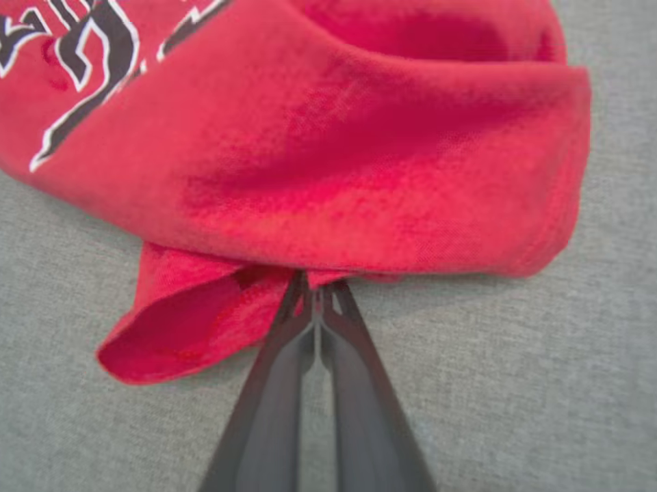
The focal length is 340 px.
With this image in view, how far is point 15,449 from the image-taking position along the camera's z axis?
0.387 feet

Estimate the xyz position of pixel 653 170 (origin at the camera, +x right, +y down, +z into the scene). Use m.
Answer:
(0.123, -0.029, 0.131)

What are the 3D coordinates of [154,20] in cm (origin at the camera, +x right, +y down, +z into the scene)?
(-6.0, -7.9, 11.1)

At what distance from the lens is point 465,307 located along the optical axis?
117 millimetres

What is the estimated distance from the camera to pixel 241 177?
3.25 inches

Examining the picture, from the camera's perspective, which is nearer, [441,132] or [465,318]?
[441,132]

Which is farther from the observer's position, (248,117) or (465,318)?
(465,318)

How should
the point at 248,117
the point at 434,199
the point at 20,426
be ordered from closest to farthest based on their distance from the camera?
1. the point at 248,117
2. the point at 434,199
3. the point at 20,426

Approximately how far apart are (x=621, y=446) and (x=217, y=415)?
12.7 cm

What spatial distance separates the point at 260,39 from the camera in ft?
0.221

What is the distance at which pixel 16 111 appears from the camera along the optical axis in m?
0.121

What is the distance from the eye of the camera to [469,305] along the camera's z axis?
0.384 feet

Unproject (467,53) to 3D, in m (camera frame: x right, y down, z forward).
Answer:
(0.034, -0.048, 0.085)

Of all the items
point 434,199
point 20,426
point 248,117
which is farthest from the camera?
point 20,426

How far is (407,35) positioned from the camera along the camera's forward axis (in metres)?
0.081

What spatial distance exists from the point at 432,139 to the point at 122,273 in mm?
123

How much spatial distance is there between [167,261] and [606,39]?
0.698ft

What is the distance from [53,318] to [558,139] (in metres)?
0.187

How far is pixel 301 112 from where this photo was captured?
0.075 metres

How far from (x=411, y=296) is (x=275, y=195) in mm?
61

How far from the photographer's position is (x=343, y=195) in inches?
3.64

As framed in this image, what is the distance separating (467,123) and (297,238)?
53mm

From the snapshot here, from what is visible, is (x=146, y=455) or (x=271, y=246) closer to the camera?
(x=271, y=246)
